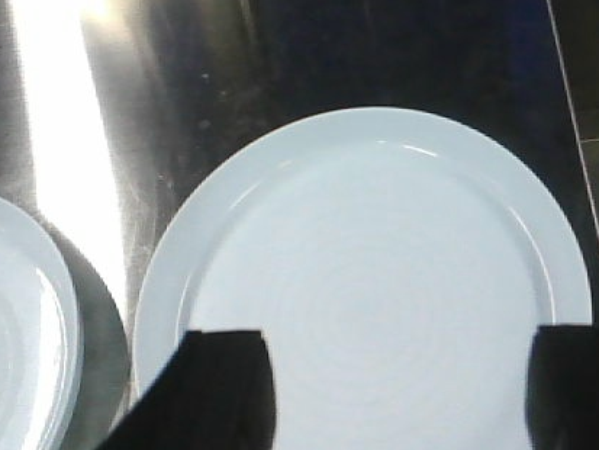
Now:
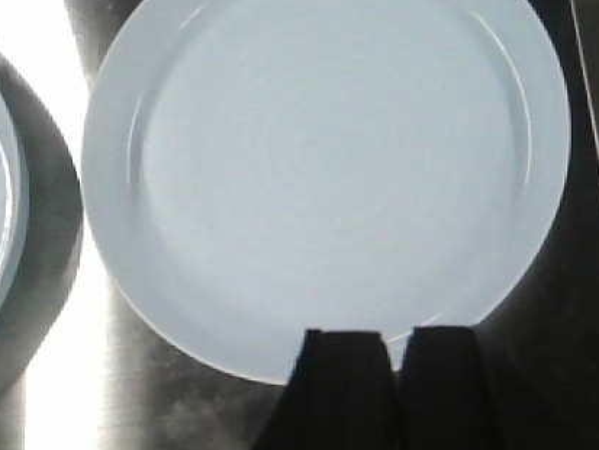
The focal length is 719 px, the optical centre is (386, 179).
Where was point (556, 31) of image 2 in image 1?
[575, 216]
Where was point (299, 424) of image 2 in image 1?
on the gripper
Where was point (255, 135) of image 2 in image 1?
[296, 307]
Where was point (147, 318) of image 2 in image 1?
out of view
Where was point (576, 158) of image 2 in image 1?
hidden
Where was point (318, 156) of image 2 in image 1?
[354, 328]
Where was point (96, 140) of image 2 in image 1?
[151, 310]
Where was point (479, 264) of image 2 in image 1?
[507, 442]
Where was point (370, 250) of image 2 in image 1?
[402, 424]
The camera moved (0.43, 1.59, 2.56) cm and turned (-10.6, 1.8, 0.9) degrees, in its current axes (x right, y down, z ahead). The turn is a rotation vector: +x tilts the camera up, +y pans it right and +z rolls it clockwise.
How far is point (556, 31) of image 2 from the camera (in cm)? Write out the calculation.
In image 1: (575, 216)
Lens distortion: small
With the camera's turn undone = (575, 216) rotated by (10.6, -1.8, -0.9) degrees = (552, 80)
Parallax in y = 80 - 31 = 49 px
Pixels from centre = 80 - 179 = -99 px
Depth = (focal length * move down - pixels from centre * move ahead) / parallax = (719 * 1.59 - (-99) * 2.56) / 49 = (1143.21 - (-253.44)) / 49 = 1396.65 / 49 = 28.5 cm
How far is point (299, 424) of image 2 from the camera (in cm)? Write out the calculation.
In image 1: it moves with the camera, so can't triangulate
Depth by eye ~ 8.6 cm
